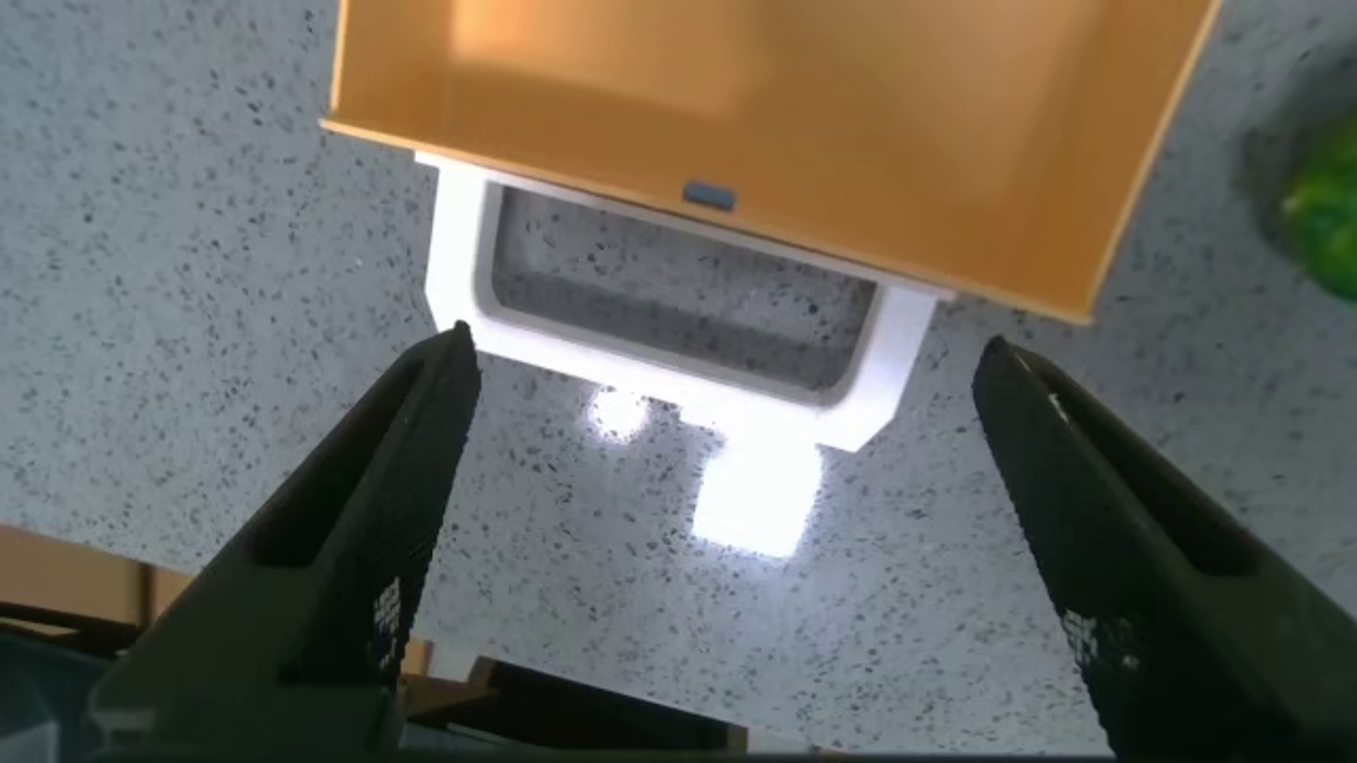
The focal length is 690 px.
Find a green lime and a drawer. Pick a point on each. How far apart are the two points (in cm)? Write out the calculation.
Green lime: pixel (1313, 181), depth ≈ 17.9 cm
Drawer: pixel (806, 107), depth ≈ 21.5 cm
Gap across the image ≈ 13.1 cm
Depth gap = 21.5 - 17.9 = 3.6 cm
Total distance = √(gap across the image² + depth gap²) = √(13.1² + 3.6²) = 13.6 cm
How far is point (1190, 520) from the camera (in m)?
0.086
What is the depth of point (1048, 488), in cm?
10.3
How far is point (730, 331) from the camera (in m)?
0.237
